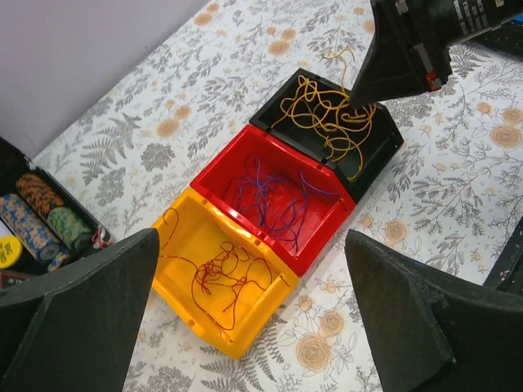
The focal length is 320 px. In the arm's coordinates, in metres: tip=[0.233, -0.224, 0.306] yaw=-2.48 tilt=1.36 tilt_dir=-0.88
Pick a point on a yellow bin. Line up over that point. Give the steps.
Yellow bin: pixel (225, 314)
Going straight down, the gripper lands at: (286, 318)
Gap right in the image ~ -0.078 m
Gap up in the image ~ 0.006 m
Image right, in the arm's axes = (cos(yaw), sin(yaw)) = (cos(-2.48), sin(-2.48)) = (-0.789, -0.614)
Image up, in the arm's axes = (-sin(yaw), cos(yaw)) = (0.614, -0.789)
Move = gap right * image right + gap up * image up = -0.078 * (-0.789, -0.614) + 0.006 * (0.614, -0.789) = (0.065, 0.043) m
New position = tip + move = (0.233, -0.224) + (0.065, 0.043) = (0.298, -0.181) m
Length of the move = sqrt(0.065**2 + 0.043**2) = 0.078 m
Lined up before moving (within 0.02 m)? 0.078 >= 0.02, so no
